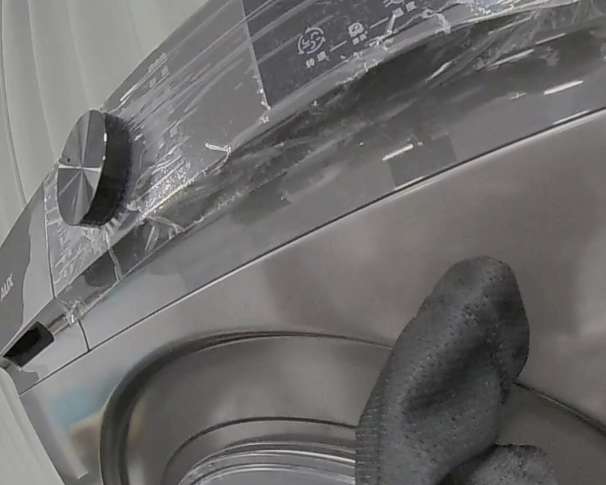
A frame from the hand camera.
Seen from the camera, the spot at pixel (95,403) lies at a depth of 0.258m.
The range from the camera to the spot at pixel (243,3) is 0.163m.
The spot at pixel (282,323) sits 0.163m from the camera.
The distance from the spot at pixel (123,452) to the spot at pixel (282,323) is 0.207m.
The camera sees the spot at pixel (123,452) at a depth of 0.262m.
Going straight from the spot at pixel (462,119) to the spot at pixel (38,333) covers 0.326m.
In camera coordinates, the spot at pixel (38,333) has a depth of 0.277m.
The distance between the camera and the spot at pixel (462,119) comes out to 0.117m.
